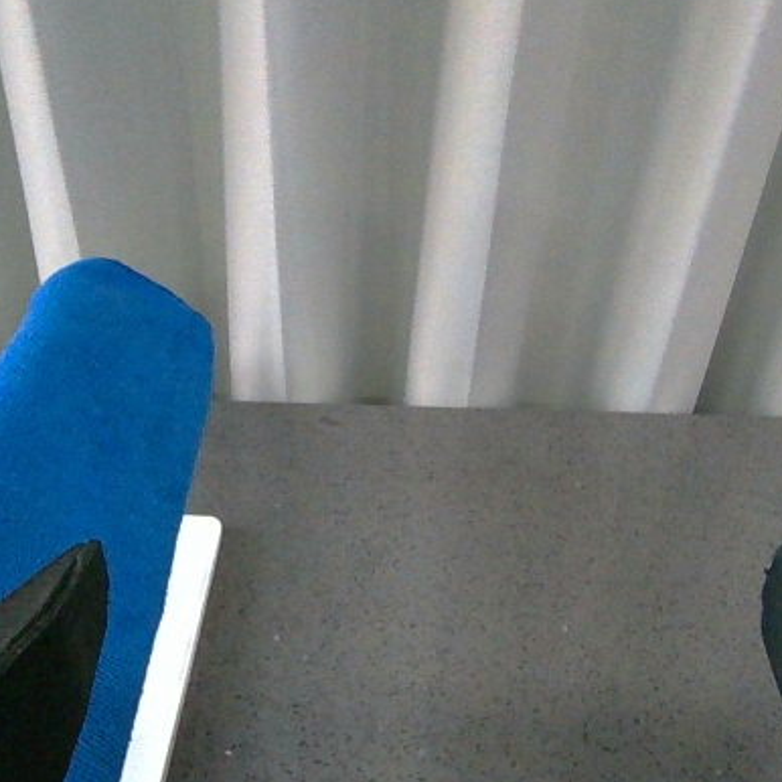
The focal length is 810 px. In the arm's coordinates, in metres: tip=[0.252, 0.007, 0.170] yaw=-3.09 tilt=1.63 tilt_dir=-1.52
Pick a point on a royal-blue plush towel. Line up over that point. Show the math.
Royal-blue plush towel: at (11, 517)
Going straight down, the gripper lands: below the image
Gap right in the image ≈ -0.127 m
Gap up in the image ≈ 0.157 m
Image right, in the arm's axes = (cos(yaw), sin(yaw)) = (cos(-3.09), sin(-3.09)) = (-0.999, -0.052)
Image up, in the arm's axes = (-sin(yaw), cos(yaw)) = (0.052, -0.999)
Move = gap right * image right + gap up * image up = -0.127 * (-0.999, -0.052) + 0.157 * (0.052, -0.999) = (0.135, -0.150) m
New position = tip + move = (0.252, 0.007) + (0.135, -0.150) = (0.387, -0.143) m
Length of the move = sqrt(0.135^2 + (-0.150)^2) = 0.202 m
Already lined up (within 0.02 m)? 0.202 >= 0.02, so no
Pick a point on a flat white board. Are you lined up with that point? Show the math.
Flat white board: at (169, 699)
Going straight down, the gripper lands: below the image
Gap right in the image ≈ -0.093 m
Gap up in the image ≈ 0.213 m
Image right, in the arm's axes = (cos(yaw), sin(yaw)) = (cos(-3.09), sin(-3.09)) = (-0.999, -0.052)
Image up, in the arm's axes = (-sin(yaw), cos(yaw)) = (0.052, -0.999)
Move = gap right * image right + gap up * image up = -0.093 * (-0.999, -0.052) + 0.213 * (0.052, -0.999) = (0.104, -0.208) m
New position = tip + move = (0.252, 0.007) + (0.104, -0.208) = (0.356, -0.201) m
Length of the move = sqrt(0.104^2 + (-0.208)^2) = 0.233 m
Lined up (within 0.02 m)? 0.233 >= 0.02, so no
